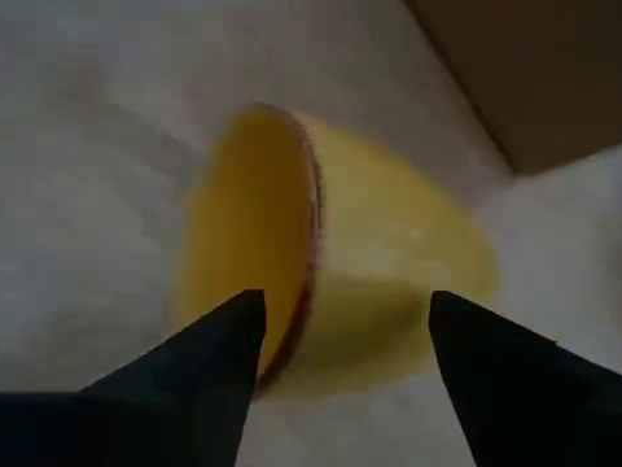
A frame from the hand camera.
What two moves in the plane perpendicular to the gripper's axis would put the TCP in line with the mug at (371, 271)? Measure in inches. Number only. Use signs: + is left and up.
[-0.2, 0.5]
